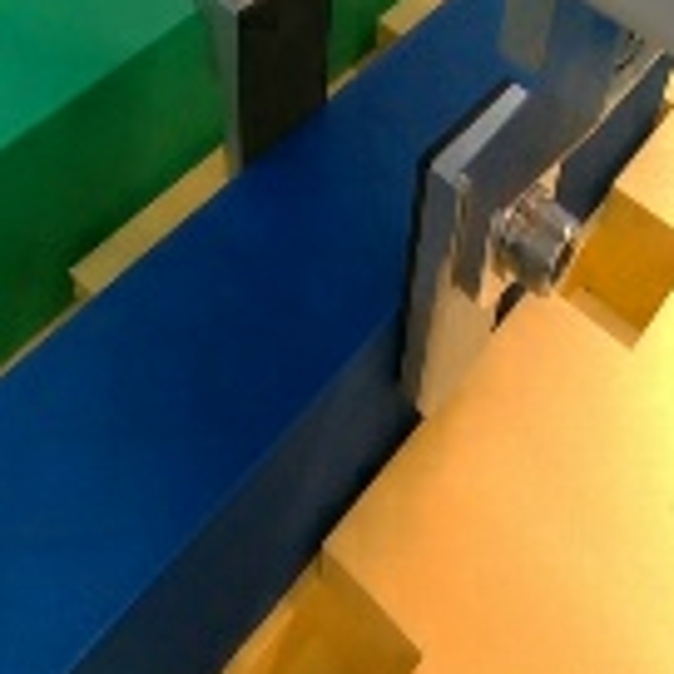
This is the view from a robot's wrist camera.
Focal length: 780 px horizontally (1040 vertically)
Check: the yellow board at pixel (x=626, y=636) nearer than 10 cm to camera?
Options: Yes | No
No

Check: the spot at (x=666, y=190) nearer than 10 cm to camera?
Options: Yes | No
No

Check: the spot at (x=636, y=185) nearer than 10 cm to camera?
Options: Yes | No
No

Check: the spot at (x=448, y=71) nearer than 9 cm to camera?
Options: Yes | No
No

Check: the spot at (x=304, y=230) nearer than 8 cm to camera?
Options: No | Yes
No

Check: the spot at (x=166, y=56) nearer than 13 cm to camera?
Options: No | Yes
No

